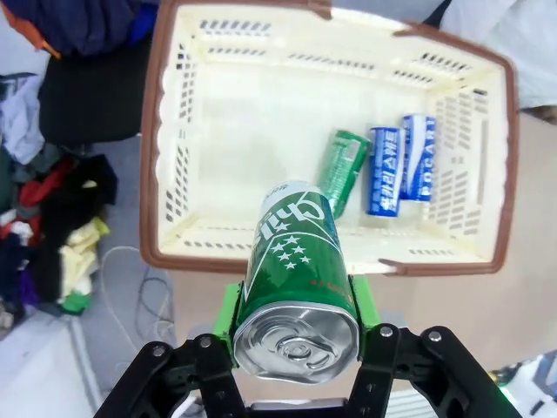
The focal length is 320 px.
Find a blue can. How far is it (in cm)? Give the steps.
Location: (387, 158)
Opposite edges: (384, 216), (387, 127)
Apparent size = sqrt((387 - 384)^2 + (216 - 127)^2) = 89 px
Actual size: about 12.7 cm
Distance from the camera = focal length * actual size / apparent size = 320 * 12.7 / 89 = 45.7 cm
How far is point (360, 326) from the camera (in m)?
0.115
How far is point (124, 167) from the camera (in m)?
1.333
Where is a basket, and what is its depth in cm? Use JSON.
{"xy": [254, 80], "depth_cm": 43.6}
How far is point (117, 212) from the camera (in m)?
1.360
